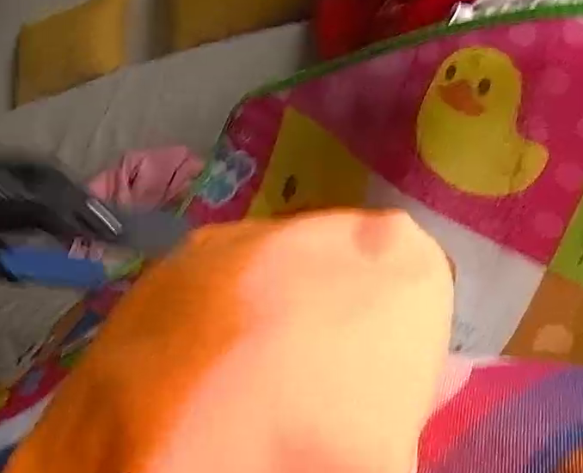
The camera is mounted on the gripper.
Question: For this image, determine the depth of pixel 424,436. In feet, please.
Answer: 0.9

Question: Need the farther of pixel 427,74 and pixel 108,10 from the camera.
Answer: pixel 108,10

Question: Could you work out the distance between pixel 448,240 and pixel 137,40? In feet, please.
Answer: 4.2

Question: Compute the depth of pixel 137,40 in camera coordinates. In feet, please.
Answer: 5.2

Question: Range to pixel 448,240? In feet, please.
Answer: 1.8

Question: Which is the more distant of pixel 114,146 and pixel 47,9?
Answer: pixel 47,9

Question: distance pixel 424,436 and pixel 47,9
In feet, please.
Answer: 5.8

